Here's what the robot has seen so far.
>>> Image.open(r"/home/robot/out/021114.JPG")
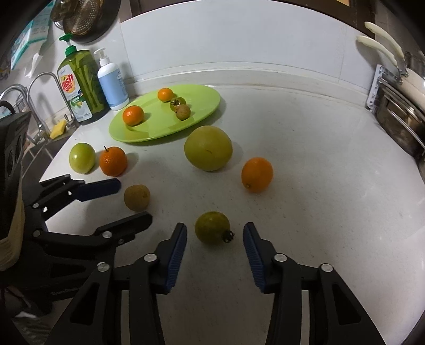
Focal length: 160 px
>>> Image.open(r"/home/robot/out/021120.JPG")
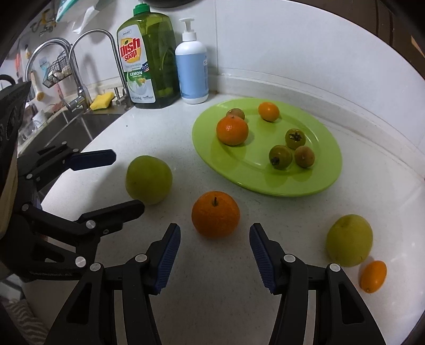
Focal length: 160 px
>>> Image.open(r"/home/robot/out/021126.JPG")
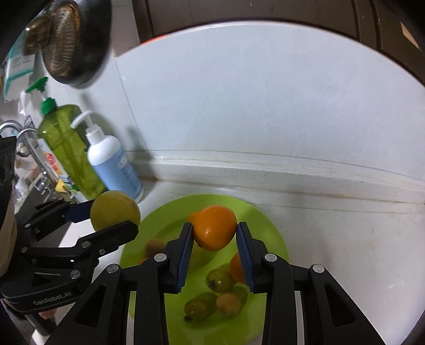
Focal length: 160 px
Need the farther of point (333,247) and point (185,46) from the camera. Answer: point (333,247)
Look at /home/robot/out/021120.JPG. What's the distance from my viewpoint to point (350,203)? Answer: 155 millimetres
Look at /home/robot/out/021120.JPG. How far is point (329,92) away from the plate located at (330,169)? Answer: 213 millimetres
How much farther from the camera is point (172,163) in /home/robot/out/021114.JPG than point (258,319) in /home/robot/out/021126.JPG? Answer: 78 millimetres
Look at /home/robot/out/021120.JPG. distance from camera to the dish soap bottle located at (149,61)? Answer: 222 millimetres
